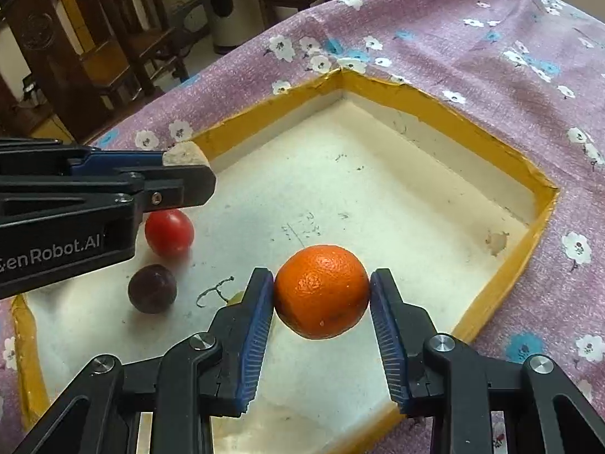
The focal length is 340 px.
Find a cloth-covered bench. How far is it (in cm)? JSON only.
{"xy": [569, 54], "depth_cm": 31.0}
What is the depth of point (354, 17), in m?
0.316
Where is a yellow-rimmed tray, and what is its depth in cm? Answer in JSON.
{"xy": [514, 259], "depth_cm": 14.4}
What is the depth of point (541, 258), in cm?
17.2
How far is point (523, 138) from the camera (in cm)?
23.2
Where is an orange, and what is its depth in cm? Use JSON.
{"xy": [322, 292], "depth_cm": 10.9}
